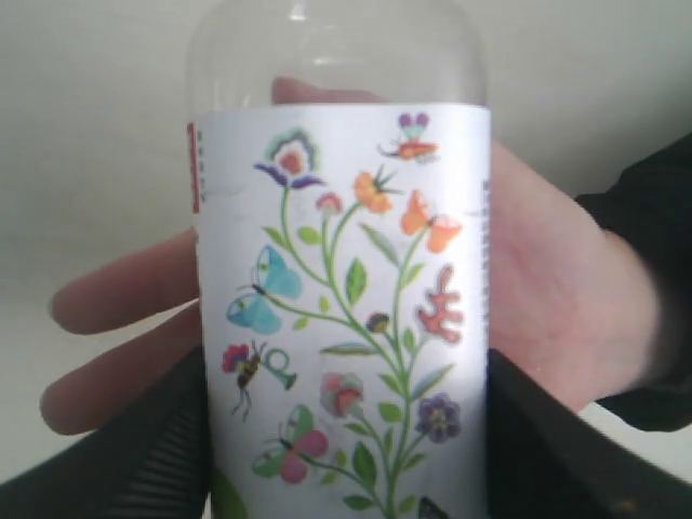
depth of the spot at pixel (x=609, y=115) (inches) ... 12.9
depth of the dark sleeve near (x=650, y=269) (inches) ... 6.9
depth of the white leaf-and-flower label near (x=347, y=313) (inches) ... 3.6
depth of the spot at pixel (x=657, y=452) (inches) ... 14.0
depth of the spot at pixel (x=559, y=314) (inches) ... 6.0
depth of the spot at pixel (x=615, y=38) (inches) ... 12.8
